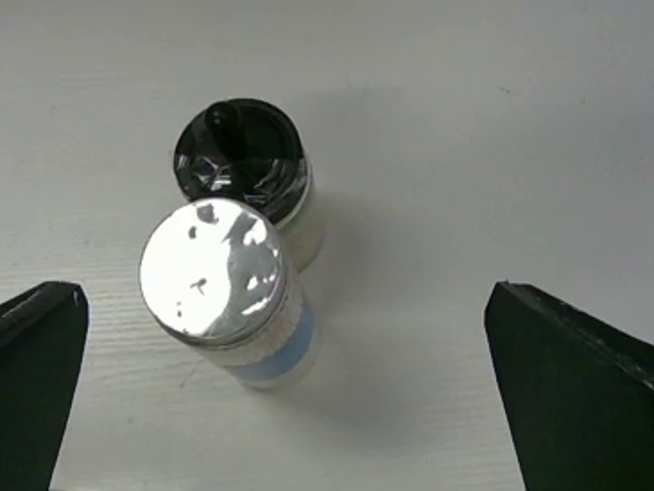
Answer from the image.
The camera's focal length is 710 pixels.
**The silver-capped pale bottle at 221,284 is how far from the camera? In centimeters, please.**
I'd estimate 26.6 centimeters.

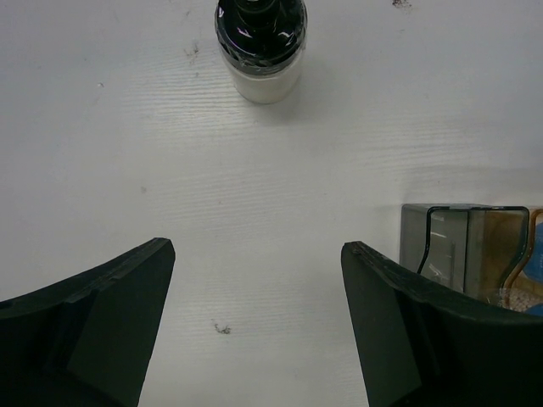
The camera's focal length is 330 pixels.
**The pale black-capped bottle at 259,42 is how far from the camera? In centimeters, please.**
I'd estimate 19.9 centimeters.

